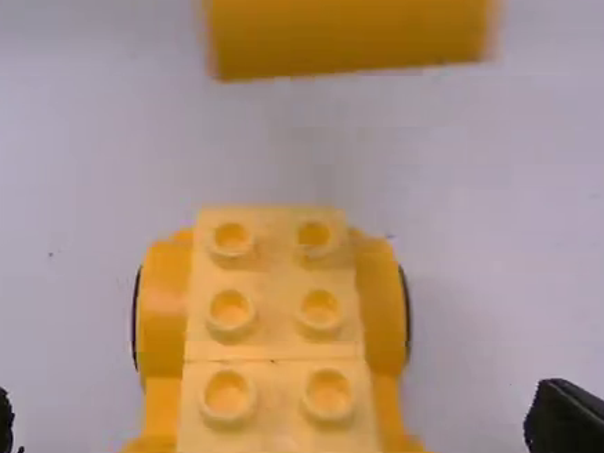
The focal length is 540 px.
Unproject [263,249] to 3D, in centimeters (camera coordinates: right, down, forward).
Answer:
(-0.8, 0.5, 10.9)

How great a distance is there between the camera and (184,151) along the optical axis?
0.189 metres

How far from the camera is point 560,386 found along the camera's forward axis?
0.090 meters

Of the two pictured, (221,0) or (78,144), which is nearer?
(221,0)

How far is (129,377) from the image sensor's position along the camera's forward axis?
0.132 meters

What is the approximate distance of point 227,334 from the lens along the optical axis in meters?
0.094

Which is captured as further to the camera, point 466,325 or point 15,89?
point 15,89

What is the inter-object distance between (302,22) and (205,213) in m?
0.062

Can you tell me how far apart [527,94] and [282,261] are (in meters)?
0.163

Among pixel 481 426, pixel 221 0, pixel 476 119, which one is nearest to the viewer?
pixel 221 0

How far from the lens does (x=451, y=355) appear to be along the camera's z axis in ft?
0.469

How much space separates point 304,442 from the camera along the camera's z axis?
8.5 cm

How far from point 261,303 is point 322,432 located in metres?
0.026

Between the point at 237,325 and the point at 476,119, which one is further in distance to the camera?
the point at 476,119

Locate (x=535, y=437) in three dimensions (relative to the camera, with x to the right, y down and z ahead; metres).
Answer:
(0.040, 0.037, 0.097)

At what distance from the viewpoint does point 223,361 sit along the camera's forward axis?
0.306 ft

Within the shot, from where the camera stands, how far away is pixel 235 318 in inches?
3.91

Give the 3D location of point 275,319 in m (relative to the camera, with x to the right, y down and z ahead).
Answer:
(-0.005, 0.017, 0.099)

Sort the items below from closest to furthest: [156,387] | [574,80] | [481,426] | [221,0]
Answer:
[221,0], [156,387], [481,426], [574,80]

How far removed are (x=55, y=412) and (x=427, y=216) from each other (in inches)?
4.73

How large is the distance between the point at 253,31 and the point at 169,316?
6.6cm

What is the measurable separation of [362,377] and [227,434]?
0.080 feet

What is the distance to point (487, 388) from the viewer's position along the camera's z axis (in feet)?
0.452
